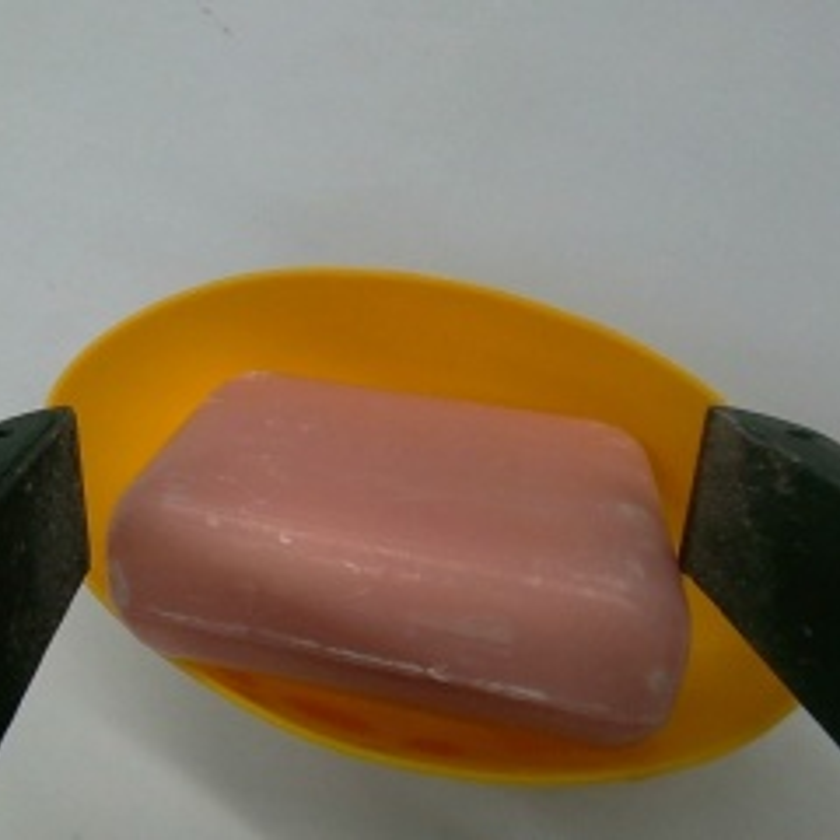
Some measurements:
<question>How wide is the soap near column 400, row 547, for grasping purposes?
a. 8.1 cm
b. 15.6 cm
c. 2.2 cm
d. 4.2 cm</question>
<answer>d</answer>
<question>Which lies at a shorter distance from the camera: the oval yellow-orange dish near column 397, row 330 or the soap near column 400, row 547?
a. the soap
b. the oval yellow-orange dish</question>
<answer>a</answer>
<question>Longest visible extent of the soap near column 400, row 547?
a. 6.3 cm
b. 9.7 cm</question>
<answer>a</answer>
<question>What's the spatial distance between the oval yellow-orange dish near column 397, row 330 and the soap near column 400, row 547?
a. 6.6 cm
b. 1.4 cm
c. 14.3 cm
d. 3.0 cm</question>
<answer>a</answer>
